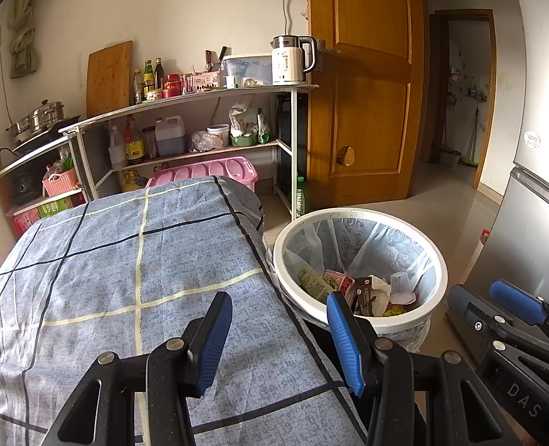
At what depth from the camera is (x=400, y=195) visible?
1538 mm

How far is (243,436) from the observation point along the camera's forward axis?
12.6 cm

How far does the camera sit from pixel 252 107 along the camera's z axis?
1217 mm

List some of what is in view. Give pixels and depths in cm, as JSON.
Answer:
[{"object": "blue checked tablecloth", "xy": [126, 274], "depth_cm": 27.8}]

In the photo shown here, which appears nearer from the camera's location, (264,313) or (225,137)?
(264,313)

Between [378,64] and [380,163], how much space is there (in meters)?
0.618

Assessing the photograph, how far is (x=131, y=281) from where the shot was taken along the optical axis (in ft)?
0.888

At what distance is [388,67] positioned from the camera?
1061 mm

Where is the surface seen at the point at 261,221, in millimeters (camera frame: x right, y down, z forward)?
(-32, -4, 609)

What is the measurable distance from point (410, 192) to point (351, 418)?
1.774m

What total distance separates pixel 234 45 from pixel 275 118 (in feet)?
1.775

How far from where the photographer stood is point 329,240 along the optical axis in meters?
0.421

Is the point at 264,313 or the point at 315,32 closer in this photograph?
the point at 264,313

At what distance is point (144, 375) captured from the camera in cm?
6.2

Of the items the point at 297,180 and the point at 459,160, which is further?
the point at 459,160

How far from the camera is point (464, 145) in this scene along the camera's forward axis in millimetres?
2522

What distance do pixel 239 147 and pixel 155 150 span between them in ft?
1.580

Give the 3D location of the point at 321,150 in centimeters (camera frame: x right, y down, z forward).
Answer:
(25.4, -40.1, 127.5)
